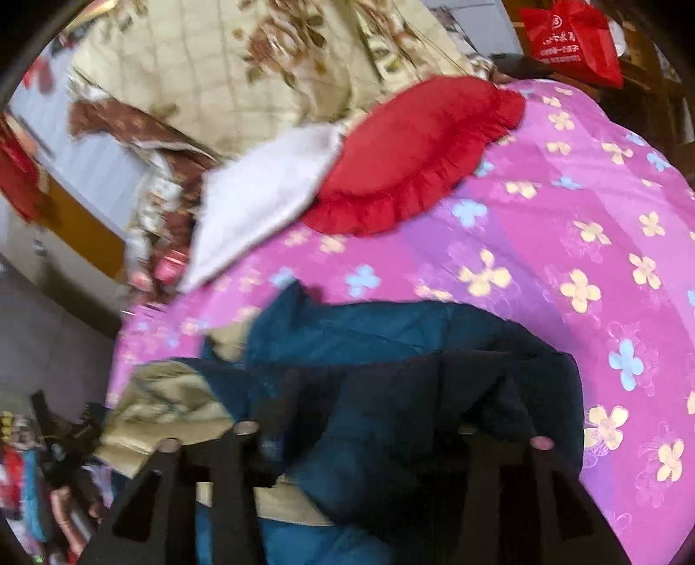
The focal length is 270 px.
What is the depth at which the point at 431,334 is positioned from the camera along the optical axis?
188 mm

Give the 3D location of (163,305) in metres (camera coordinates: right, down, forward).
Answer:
(-0.614, -0.007, 0.732)

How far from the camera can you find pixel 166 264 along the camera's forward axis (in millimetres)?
658

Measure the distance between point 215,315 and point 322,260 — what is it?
0.229 metres

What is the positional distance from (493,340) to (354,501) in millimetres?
127

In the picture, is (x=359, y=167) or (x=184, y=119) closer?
(x=359, y=167)

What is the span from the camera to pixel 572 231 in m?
0.180

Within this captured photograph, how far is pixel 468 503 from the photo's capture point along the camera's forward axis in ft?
0.153

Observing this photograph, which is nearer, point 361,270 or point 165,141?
point 361,270

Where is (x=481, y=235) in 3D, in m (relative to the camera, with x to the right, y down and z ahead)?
(0.129, -0.071, 0.234)

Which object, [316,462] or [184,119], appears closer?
[316,462]

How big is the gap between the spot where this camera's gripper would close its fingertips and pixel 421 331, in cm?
8.4

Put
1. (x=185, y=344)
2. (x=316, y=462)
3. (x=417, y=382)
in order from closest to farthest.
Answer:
(x=316, y=462), (x=417, y=382), (x=185, y=344)

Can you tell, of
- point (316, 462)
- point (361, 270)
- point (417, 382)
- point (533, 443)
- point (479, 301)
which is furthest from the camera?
point (361, 270)

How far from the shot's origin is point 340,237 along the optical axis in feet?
1.144

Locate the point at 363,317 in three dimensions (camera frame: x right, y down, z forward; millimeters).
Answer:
(11, 8, 224)

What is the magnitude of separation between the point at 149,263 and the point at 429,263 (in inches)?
32.97

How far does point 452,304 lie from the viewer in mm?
195

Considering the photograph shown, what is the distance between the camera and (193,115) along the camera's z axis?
496mm

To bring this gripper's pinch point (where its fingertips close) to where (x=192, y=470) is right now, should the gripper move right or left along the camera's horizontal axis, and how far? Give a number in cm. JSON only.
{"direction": "left", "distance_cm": 5.1}

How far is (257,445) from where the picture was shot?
7.4 cm

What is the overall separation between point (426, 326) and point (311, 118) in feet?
2.053

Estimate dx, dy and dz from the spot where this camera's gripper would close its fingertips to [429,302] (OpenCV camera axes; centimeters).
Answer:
(6.2, -4.1, 7.7)

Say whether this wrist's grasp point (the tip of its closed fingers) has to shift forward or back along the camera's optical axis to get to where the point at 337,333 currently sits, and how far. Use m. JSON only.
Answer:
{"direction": "forward", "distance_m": 0.096}

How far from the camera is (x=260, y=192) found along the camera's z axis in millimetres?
424

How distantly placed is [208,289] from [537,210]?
0.554 m

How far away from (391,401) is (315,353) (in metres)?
0.136
